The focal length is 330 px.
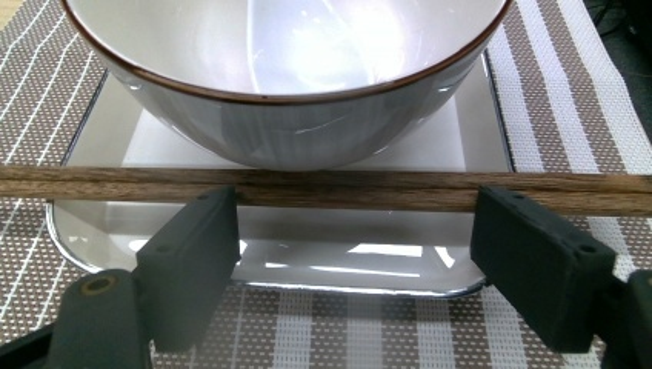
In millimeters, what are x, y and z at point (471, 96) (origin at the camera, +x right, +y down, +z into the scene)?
(62, -38, 140)

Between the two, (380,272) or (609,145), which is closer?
(380,272)

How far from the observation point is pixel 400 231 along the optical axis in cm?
12.0

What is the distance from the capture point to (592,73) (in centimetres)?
15.9

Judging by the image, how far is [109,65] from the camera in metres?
0.070

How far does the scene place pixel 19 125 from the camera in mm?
140

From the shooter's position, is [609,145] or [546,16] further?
[546,16]

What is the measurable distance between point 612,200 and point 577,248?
0.131 feet

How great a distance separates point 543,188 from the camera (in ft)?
0.294

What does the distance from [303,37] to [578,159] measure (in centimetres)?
12.2

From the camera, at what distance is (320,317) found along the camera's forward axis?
0.355 feet

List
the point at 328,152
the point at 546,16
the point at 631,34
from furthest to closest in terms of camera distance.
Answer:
the point at 631,34 > the point at 546,16 > the point at 328,152

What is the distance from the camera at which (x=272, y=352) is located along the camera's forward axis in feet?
0.339

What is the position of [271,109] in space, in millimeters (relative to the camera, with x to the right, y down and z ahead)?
(-10, -14, 64)

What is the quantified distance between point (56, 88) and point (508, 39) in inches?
8.57

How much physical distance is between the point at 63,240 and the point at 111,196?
18 mm

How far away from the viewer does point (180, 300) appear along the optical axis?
2.46 inches
